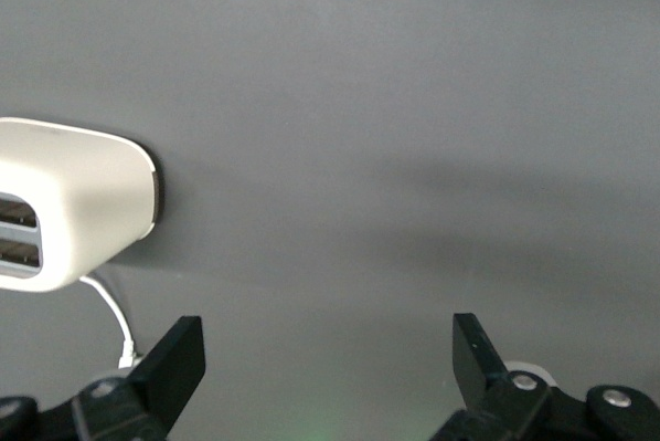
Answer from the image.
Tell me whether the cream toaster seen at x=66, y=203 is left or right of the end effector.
Left

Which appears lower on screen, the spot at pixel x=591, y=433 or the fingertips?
The spot at pixel x=591, y=433

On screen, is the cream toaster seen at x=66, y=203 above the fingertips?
Yes

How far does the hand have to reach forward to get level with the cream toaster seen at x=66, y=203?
Approximately 238 mm

